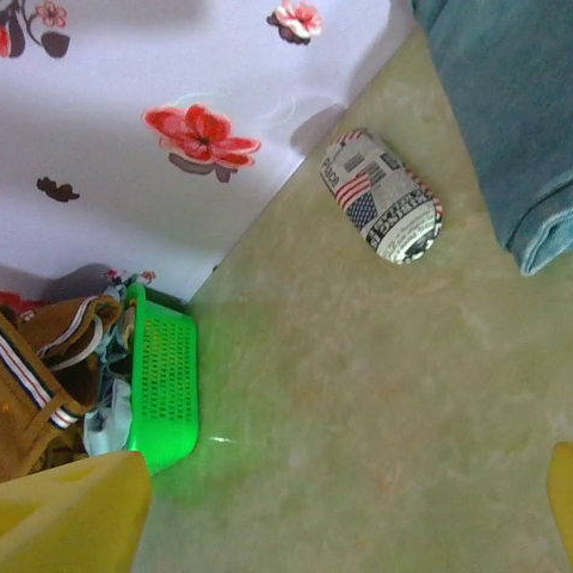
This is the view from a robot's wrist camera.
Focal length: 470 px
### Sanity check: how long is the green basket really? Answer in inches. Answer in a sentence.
The estimate for the length of the green basket is 8.2 inches.

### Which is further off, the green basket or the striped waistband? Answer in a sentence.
Comparing the striped waistband and the green basket, the more distant object is the green basket.

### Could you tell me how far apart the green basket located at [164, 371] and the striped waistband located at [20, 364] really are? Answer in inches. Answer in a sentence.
From the green basket to the striped waistband it is 6.4 inches.

